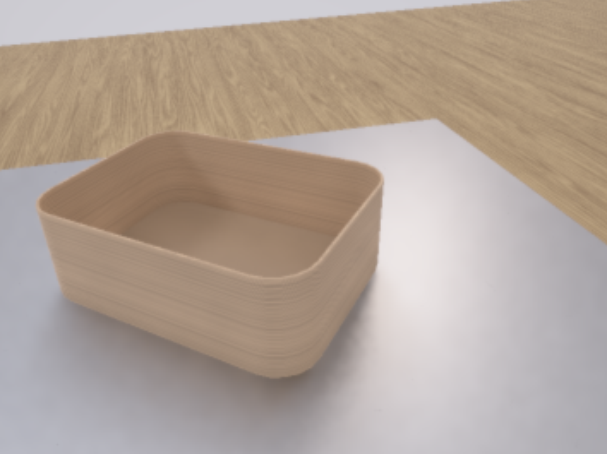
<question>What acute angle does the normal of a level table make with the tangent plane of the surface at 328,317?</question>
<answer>0 degrees</answer>
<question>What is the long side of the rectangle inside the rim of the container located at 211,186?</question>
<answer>19cm</answer>
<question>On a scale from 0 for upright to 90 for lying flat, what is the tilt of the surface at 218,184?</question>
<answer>0 degrees</answer>
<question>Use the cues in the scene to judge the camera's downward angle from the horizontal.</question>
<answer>32 degrees</answer>
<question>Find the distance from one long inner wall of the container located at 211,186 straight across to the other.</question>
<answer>14cm</answer>
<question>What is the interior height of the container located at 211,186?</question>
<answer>6cm</answer>
